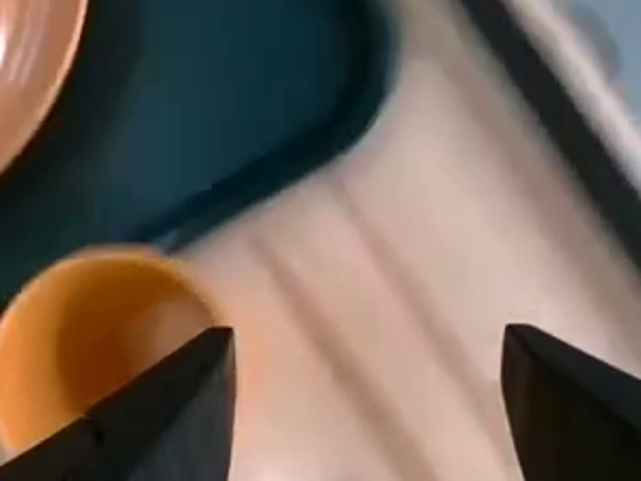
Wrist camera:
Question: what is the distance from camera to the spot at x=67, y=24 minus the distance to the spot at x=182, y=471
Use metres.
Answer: 0.214

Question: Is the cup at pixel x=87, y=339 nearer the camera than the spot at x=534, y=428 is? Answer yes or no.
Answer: no

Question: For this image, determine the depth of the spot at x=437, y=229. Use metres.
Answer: 0.319

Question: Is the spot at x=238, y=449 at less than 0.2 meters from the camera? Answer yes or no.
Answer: no

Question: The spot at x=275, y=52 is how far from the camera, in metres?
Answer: 0.320

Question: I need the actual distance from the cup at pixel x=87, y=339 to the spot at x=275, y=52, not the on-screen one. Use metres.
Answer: 0.154

